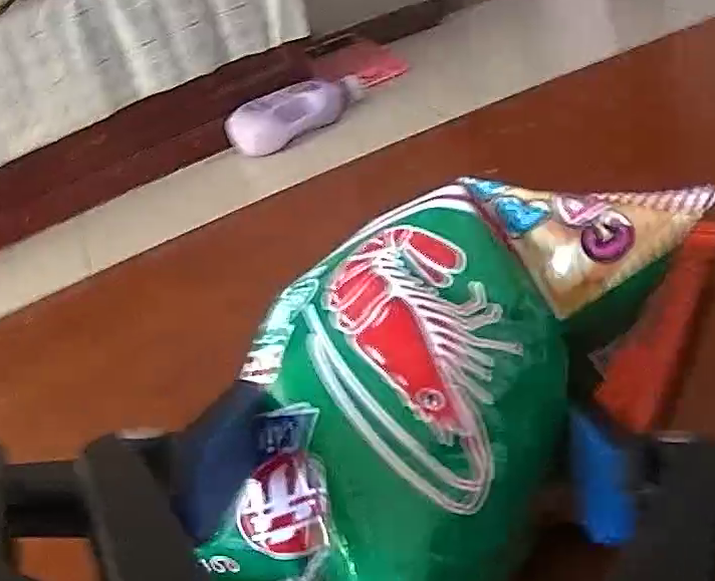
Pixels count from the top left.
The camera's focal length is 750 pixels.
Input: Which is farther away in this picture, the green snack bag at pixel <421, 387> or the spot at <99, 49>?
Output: The spot at <99, 49>.
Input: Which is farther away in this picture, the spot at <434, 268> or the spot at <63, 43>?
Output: The spot at <63, 43>.
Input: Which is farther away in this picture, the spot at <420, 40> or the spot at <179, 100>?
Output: The spot at <420, 40>.
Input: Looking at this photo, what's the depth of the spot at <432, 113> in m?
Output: 1.57 m.
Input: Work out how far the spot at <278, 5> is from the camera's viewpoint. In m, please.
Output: 1.59 m.
